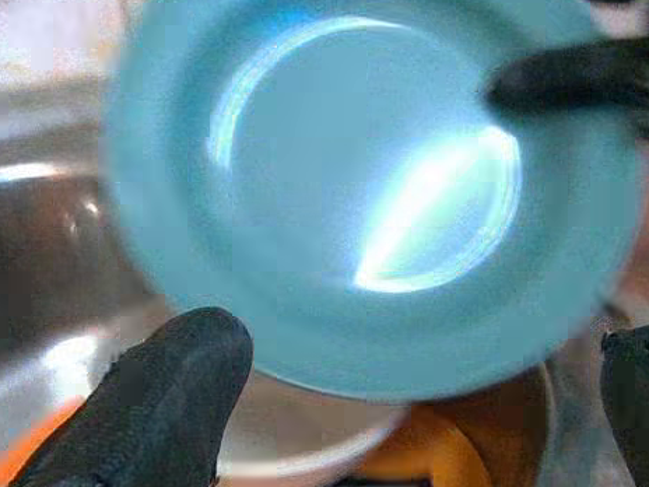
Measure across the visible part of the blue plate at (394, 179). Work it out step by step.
Real span: about 21.2 cm
Edge pixels: (107, 179), (639, 179)
Apparent span = 639 - 107 = 532 px
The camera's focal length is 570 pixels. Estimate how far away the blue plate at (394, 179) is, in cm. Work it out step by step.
Depth = focal length * real span / apparent span = 570 * 21.2 / 532 = 22.7 cm
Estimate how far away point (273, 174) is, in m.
0.248
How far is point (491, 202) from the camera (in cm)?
24.8
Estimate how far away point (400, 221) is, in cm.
24.5
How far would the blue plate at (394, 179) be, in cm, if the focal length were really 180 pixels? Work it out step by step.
Depth = focal length * real span / apparent span = 180 * 21.2 / 532 = 7.2 cm
